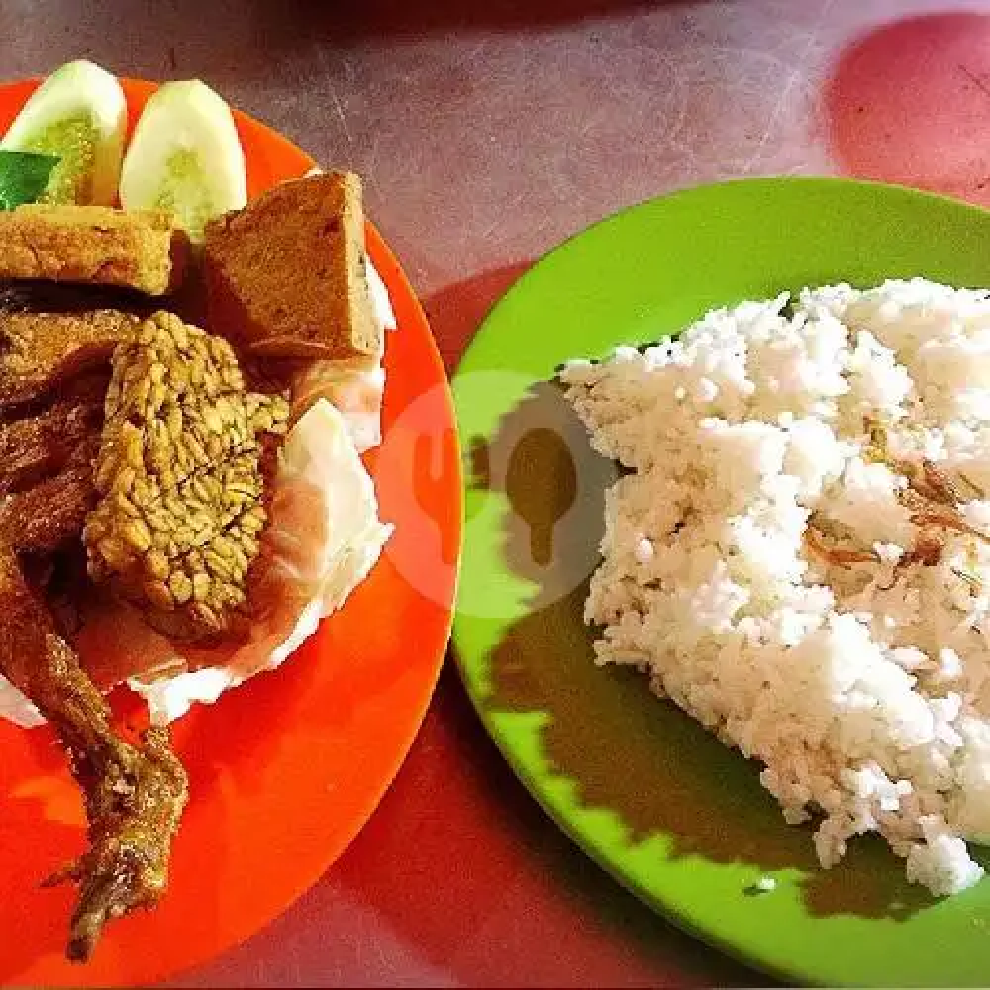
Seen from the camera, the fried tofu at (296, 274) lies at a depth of 50cm.
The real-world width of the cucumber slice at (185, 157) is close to 3cm.
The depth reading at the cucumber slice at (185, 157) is 54cm.
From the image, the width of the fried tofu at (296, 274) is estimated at 4cm.
